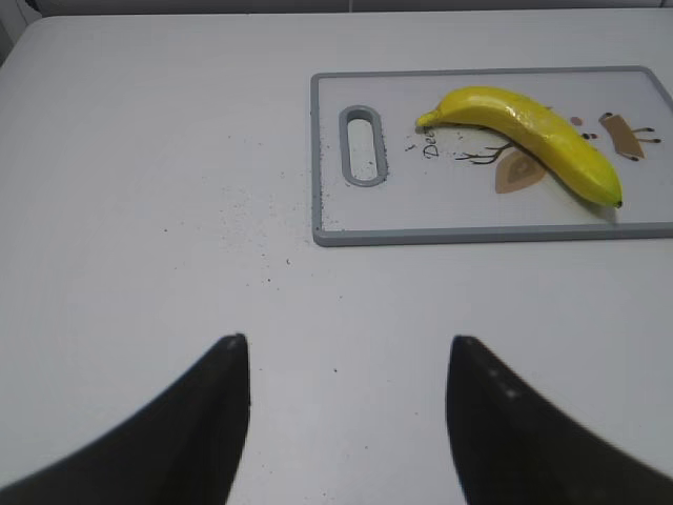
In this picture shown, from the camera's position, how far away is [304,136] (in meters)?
0.501

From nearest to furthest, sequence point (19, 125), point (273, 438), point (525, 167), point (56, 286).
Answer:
1. point (273, 438)
2. point (56, 286)
3. point (525, 167)
4. point (19, 125)

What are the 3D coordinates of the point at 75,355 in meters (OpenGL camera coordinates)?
(-0.184, -0.081, -0.363)

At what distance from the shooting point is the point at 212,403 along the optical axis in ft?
0.294

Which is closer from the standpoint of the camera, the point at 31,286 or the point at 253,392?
the point at 253,392

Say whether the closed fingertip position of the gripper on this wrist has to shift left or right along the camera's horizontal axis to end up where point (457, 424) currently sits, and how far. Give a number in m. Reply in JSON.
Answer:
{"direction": "right", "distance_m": 0.023}

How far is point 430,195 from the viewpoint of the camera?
44.3cm

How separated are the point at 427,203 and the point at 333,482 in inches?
9.08

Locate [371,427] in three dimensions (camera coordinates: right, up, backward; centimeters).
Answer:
(2.1, -11.9, -32.5)

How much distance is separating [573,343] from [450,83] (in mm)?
300

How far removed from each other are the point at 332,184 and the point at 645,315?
0.259 m

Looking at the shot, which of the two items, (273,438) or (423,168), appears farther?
(423,168)

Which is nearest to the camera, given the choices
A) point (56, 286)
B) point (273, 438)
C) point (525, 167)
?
point (273, 438)

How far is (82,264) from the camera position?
0.412m

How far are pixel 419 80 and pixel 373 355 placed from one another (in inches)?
12.49

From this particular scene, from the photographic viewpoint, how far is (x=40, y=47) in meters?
0.615

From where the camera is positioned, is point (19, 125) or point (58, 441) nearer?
point (58, 441)

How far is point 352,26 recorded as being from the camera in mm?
620

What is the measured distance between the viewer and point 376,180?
1.491 feet

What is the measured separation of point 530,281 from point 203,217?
0.882 feet

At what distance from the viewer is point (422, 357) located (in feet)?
1.160

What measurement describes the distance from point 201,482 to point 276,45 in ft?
1.907

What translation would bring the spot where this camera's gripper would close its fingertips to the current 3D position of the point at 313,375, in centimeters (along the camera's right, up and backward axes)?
(-1.9, -6.0, -22.8)

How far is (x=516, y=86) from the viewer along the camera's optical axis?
1.745 feet

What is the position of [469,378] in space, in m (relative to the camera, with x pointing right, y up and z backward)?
(0.026, -0.028, -0.102)

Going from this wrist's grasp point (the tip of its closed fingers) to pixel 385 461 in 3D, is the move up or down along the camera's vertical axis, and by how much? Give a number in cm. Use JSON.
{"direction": "down", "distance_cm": 10.2}

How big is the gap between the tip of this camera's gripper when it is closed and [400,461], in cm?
22.0
